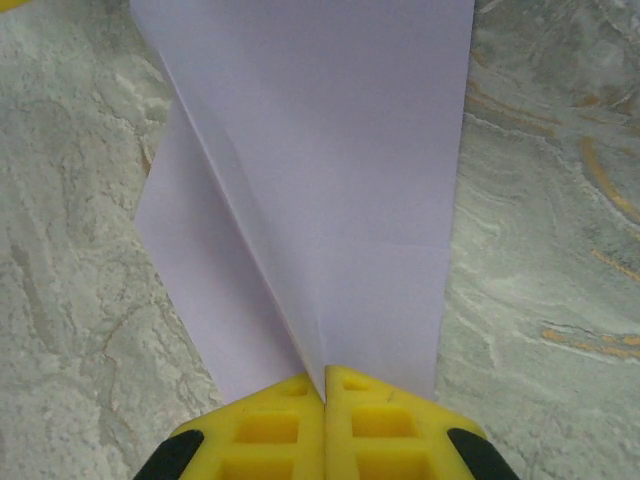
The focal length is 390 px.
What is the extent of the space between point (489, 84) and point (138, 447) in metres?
0.14

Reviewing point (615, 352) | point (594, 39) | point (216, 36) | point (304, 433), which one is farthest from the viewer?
point (216, 36)

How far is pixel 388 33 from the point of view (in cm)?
11.8

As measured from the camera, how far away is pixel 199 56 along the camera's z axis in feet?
0.46

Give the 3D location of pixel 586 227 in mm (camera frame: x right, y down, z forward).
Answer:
(63, -3, 92)

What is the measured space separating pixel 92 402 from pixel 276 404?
74 mm

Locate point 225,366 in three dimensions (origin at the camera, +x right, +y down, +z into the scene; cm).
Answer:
(-2.6, 3.5, 10.7)

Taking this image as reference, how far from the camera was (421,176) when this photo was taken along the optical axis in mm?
106

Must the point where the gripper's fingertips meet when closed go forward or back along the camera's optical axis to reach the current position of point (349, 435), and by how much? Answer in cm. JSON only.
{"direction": "back", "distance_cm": 3.1}

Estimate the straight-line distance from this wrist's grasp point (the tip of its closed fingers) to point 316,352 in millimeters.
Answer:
10

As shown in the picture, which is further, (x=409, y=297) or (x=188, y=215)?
(x=188, y=215)

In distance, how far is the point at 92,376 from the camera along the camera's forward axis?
0.381 feet

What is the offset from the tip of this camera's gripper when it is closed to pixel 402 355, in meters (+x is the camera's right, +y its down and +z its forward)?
(0.019, -0.008, 0.001)

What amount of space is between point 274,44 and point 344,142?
4.7cm

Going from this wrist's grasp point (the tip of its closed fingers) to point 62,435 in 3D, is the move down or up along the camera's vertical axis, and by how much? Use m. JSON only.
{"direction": "down", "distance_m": 0.022}

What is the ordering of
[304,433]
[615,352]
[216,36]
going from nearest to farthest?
1. [304,433]
2. [615,352]
3. [216,36]

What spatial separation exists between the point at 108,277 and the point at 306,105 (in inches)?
3.28

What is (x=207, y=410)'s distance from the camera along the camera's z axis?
10.4 cm

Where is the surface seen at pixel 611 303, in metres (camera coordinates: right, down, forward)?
(0.065, 0.014, 0.087)

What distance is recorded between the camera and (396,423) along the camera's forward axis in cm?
7.2

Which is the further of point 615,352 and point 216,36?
point 216,36

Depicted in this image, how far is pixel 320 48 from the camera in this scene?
124mm

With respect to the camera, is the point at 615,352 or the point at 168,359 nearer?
the point at 615,352

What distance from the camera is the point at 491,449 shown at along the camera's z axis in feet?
0.19

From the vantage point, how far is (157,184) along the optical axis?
0.13 m

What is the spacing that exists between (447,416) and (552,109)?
8.4 centimetres

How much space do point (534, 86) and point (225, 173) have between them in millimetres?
93
